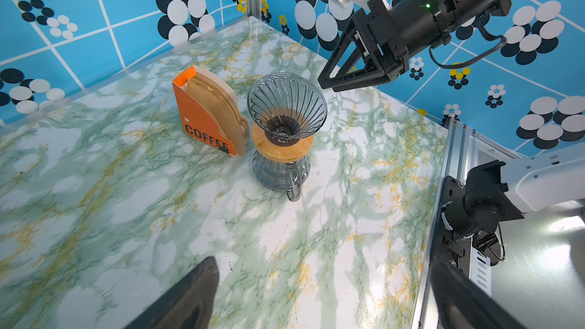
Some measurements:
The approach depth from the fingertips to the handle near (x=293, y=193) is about 25.2 cm.
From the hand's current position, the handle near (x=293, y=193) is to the left.
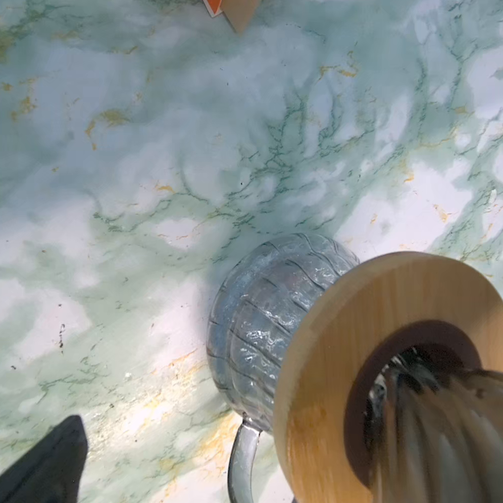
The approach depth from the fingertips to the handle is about 7.4 cm.
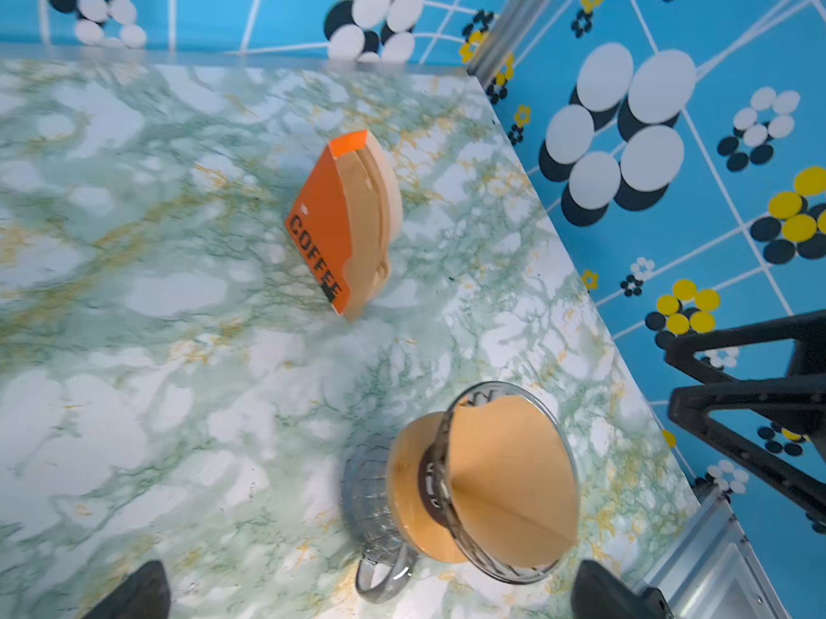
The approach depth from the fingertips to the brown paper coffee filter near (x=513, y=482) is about 15.1 cm.
